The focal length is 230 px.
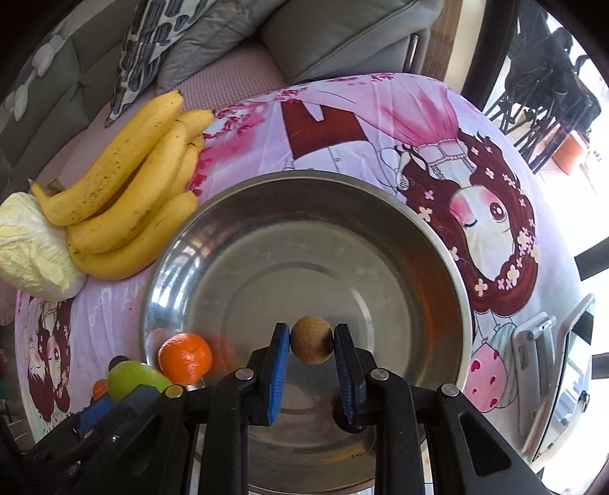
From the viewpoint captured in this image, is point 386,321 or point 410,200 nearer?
point 386,321

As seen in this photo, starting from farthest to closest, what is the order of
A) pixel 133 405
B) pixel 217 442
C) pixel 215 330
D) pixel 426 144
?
pixel 426 144 > pixel 215 330 > pixel 133 405 > pixel 217 442

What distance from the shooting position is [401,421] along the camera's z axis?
5.6 centimetres

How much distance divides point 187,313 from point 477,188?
29.1 centimetres

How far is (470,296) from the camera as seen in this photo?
0.153 meters

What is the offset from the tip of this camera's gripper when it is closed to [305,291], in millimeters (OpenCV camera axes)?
(-4, -19, 45)

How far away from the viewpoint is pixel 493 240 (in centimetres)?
16.1

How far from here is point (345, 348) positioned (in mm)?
99

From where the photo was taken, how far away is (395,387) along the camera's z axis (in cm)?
7.2

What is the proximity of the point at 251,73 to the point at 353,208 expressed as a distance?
0.339m

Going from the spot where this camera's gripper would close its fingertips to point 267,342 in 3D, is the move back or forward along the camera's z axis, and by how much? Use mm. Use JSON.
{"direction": "forward", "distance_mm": 37}

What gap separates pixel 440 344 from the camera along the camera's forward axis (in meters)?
0.136

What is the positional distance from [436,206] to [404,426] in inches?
7.10

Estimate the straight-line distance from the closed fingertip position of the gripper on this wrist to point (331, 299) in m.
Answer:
0.046

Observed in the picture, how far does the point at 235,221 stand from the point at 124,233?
10.7cm

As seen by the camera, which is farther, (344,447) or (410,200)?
(410,200)

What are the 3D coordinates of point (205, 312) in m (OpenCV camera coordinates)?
(-0.084, 0.036, 0.176)

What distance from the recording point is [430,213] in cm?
17.6

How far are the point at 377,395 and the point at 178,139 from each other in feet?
0.764

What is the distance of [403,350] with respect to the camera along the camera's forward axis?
5.98 inches

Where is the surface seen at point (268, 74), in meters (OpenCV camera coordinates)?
(-0.066, -0.321, 0.285)

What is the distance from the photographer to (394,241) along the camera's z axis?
16.1 centimetres

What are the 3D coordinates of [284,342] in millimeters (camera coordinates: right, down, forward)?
(-12, 35, 107)

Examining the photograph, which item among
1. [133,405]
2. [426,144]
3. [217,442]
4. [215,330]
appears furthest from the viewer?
[426,144]

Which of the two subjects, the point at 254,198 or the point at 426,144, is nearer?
the point at 254,198

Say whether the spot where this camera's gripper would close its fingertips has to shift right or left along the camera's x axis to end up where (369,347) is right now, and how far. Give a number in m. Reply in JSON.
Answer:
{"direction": "right", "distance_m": 0.043}

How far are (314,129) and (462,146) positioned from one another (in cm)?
17.0
